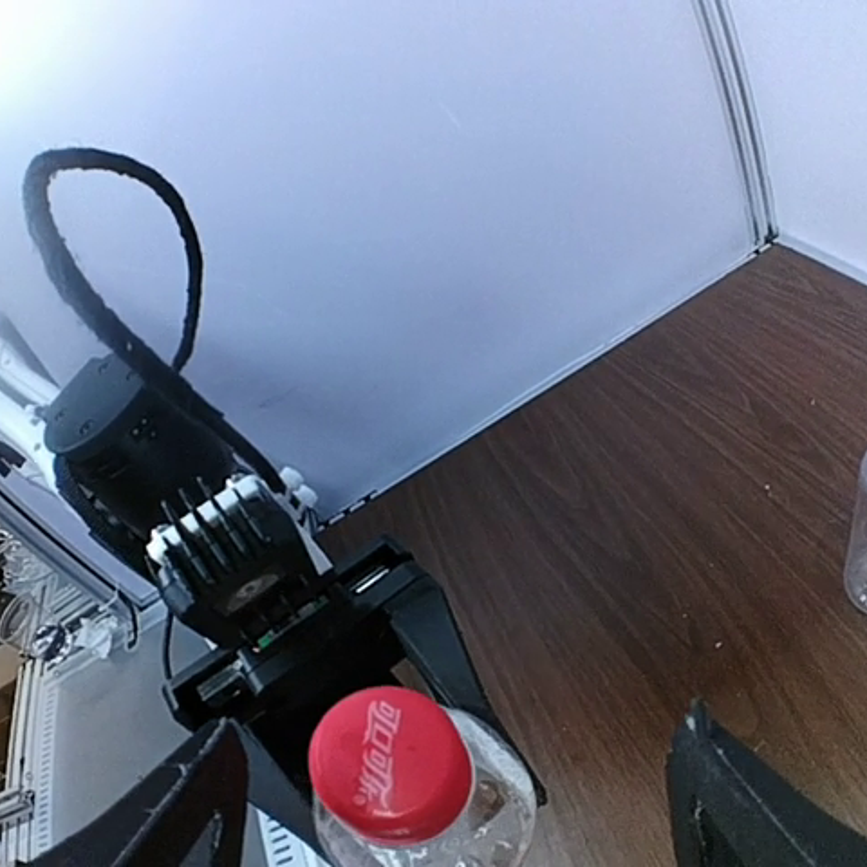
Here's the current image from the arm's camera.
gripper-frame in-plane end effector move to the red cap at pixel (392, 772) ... left by 1.1 cm / down by 0.8 cm
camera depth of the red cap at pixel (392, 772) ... 9.7 cm
